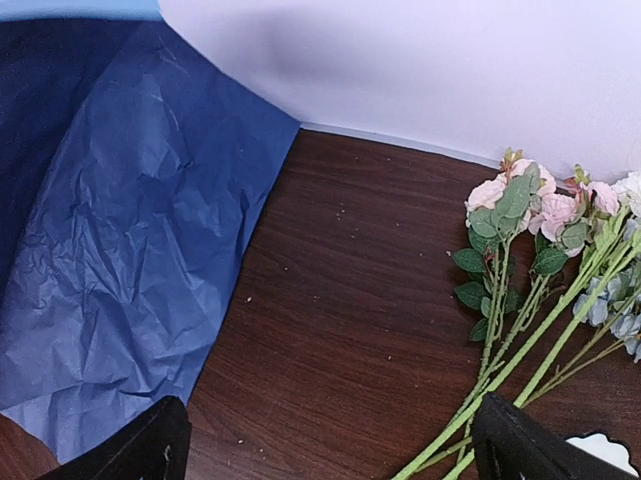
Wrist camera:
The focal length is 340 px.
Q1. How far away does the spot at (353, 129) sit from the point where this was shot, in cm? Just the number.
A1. 51.2

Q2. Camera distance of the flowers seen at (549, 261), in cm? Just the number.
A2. 30.8

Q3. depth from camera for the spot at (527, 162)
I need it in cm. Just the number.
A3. 34.2

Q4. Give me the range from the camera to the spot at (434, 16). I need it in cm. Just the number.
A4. 33.2

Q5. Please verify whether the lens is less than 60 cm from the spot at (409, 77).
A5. Yep.

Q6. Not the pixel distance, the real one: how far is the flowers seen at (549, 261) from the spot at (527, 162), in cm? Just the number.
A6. 11.9

